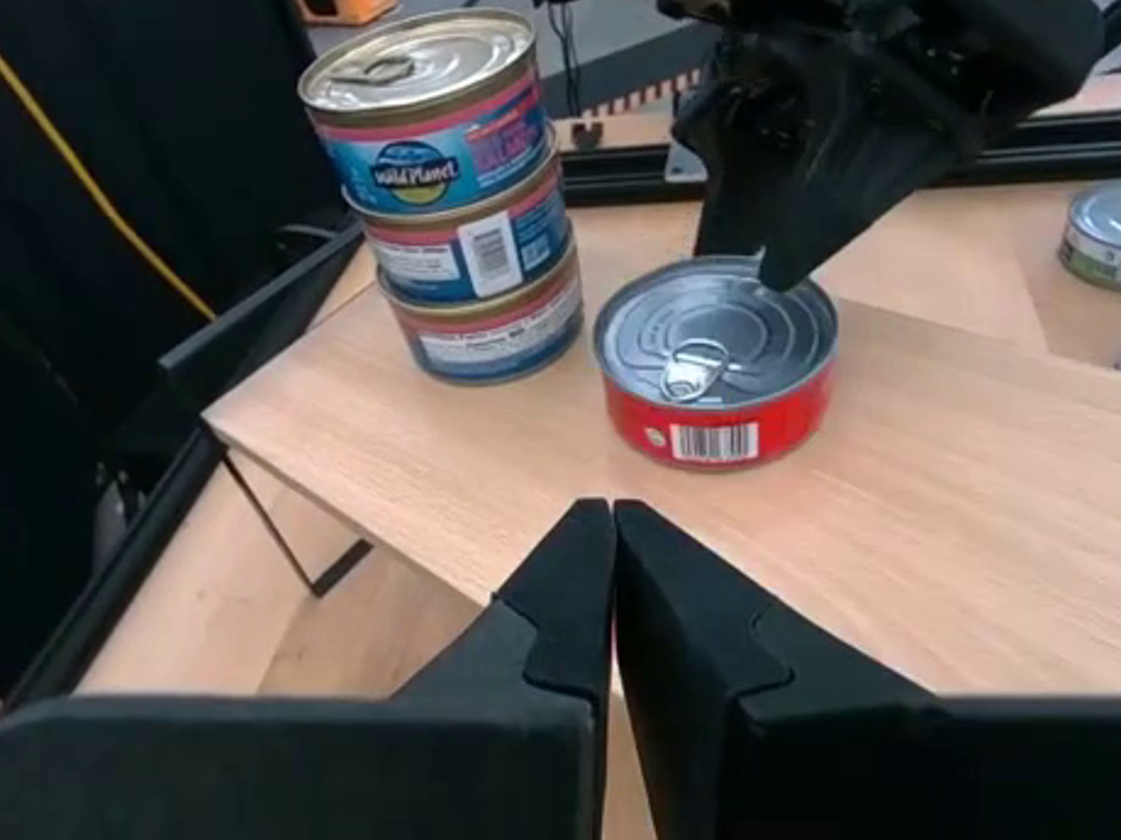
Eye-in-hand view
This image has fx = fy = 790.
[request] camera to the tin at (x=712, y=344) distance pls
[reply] Somewhere near 27.5 centimeters.
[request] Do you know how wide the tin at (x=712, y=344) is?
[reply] 7.7 centimeters, roughly.
